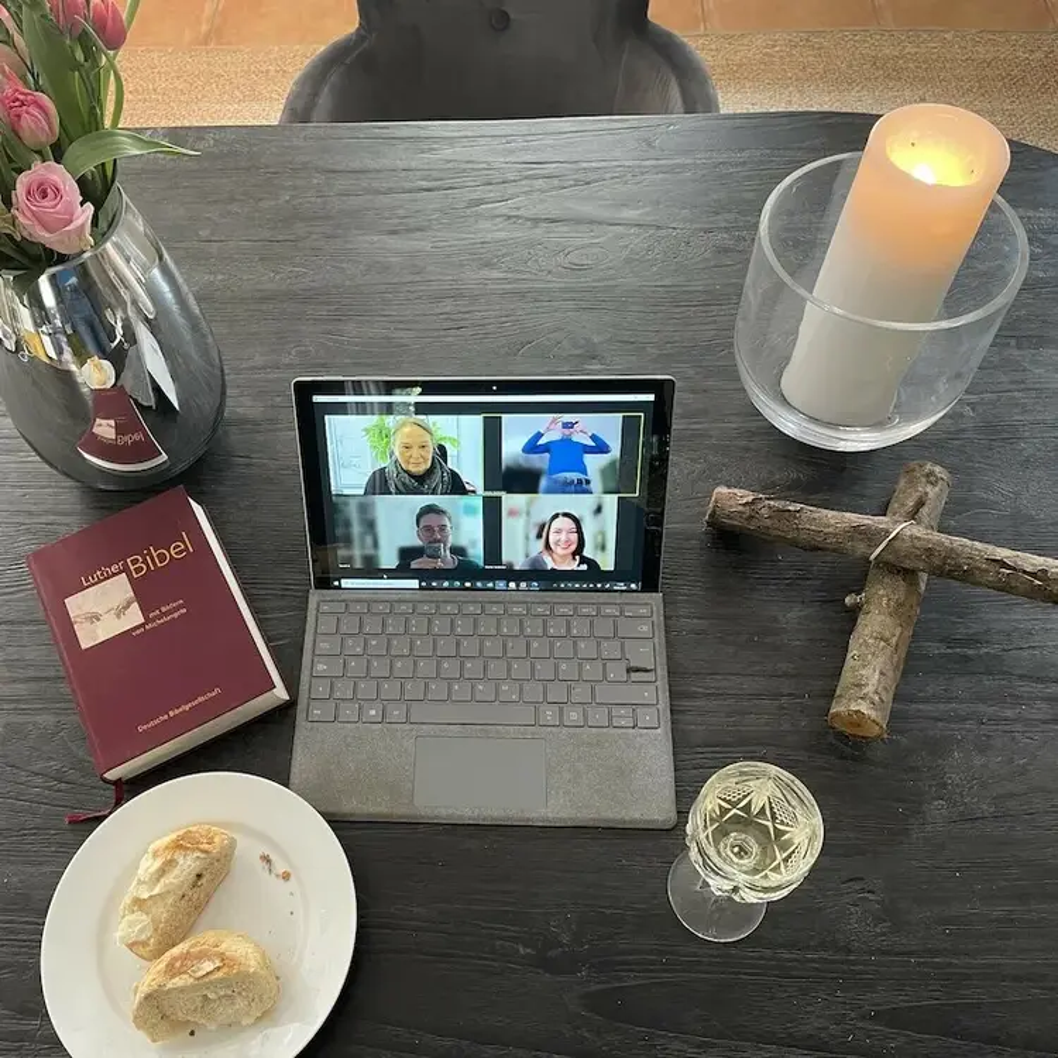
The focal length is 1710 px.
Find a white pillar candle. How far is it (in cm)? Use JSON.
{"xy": [892, 257], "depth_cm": 132.1}
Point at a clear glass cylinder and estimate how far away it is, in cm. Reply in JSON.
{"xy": [854, 347], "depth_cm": 136.7}
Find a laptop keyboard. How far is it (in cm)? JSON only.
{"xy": [484, 663], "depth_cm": 133.1}
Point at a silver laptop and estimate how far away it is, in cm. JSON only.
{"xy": [485, 598], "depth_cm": 135.6}
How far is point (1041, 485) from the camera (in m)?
1.431
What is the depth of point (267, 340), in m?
1.530
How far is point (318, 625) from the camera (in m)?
1.347
